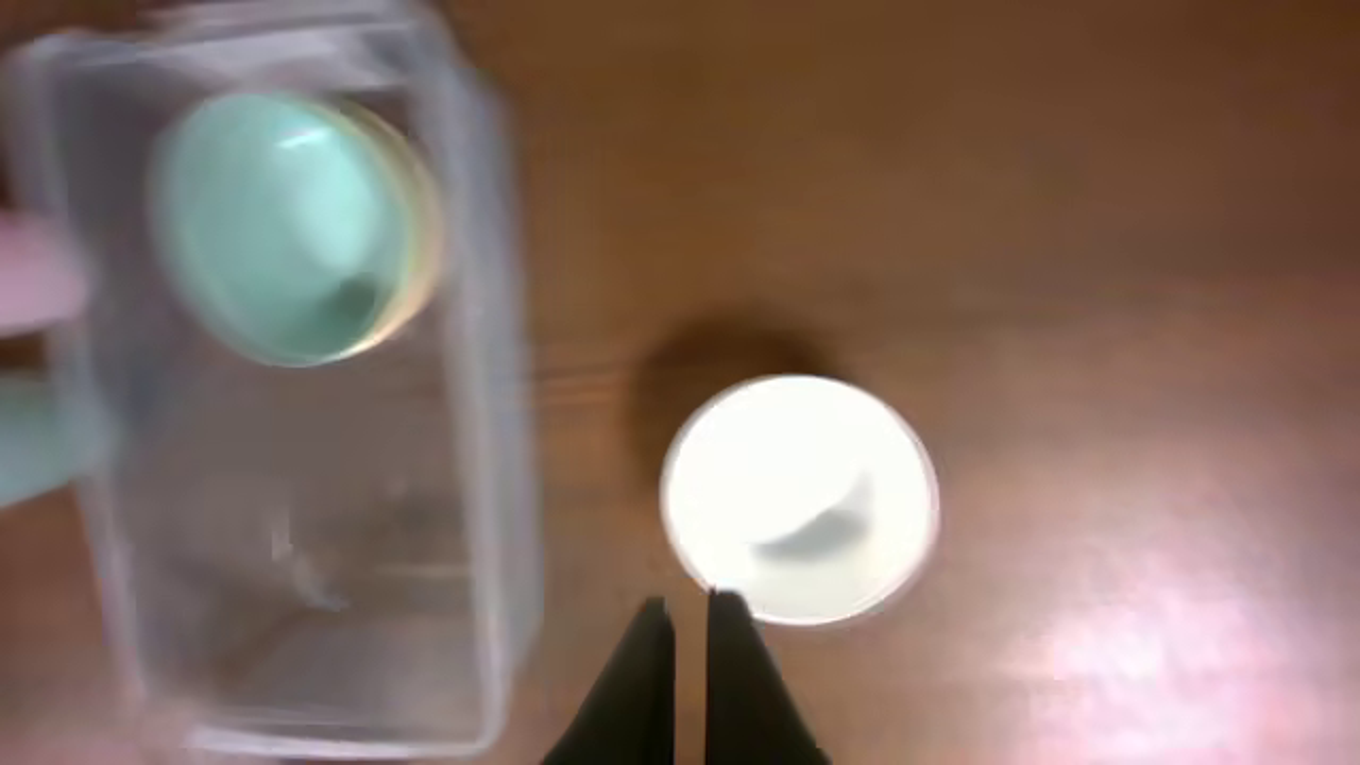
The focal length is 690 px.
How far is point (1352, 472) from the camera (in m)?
0.326
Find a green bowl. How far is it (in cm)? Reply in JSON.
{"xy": [281, 198], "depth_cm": 34.6}
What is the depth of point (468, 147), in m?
0.365
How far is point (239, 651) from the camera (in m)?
0.430
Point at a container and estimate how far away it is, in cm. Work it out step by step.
Location: (309, 498)
Opposite edges: (62, 401), (524, 365)
Size in pixels = sqrt((524 - 62)^2 + (401 - 365)^2) = 463 px
Actual size: about 27.5 cm
Depth = focal length * actual size / size in pixels = 690 * 27.5 / 463 = 41.0 cm
